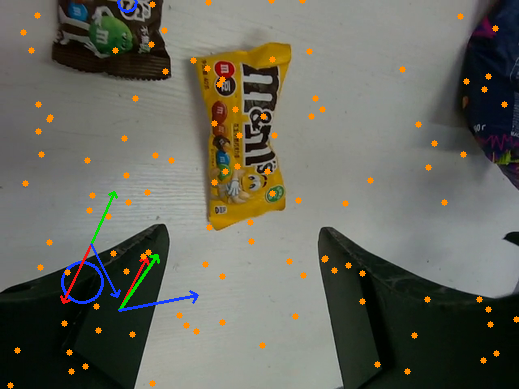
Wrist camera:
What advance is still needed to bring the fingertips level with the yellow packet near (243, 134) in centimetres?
8 centimetres
